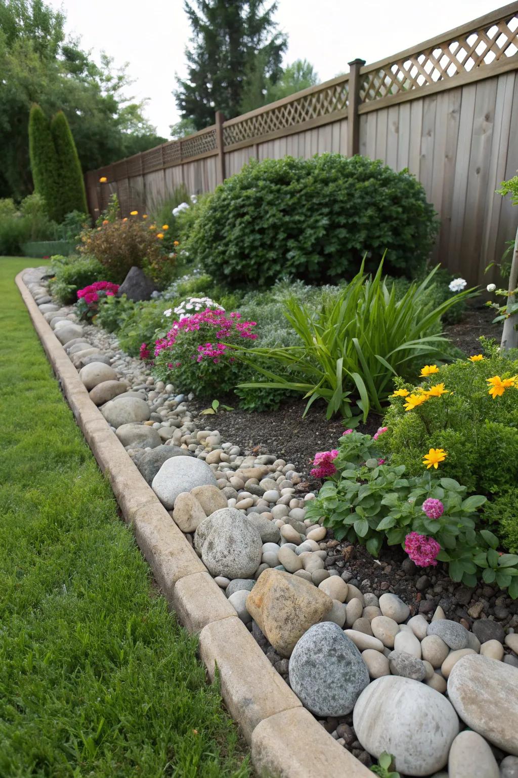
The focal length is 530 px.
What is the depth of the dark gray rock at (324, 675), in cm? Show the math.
Endpoints: (327, 621), (327, 717)
True span ~ 25.1 cm
Span in pixels = 717 - 621 = 96 px
Depth = focal length * true span / span in pixels = 530 * 25.1 / 96 = 138.6 cm
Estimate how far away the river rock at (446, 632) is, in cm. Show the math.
Endpoints: (430, 623), (469, 647)
True span ~ 13.3 cm
Span in pixels = sqrt((469 - 430)**2 + (647 - 623)**2) = 46 px
Depth = focal length * true span / span in pixels = 530 * 13.3 / 46 = 153.2 cm
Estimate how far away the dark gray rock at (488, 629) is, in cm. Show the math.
Endpoints: (472, 630), (504, 630)
True span ~ 9.4 cm
Span in pixels = 504 - 472 = 32 px
Depth = focal length * true span / span in pixels = 530 * 9.4 / 32 = 155.7 cm
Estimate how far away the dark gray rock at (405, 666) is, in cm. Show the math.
Endpoints: (388, 661), (426, 670)
True span ~ 10.5 cm
Span in pixels = sqrt((426 - 388)**2 + (670 - 661)**2) = 39 px
Depth = focal length * true span / span in pixels = 530 * 10.5 / 39 = 142.7 cm
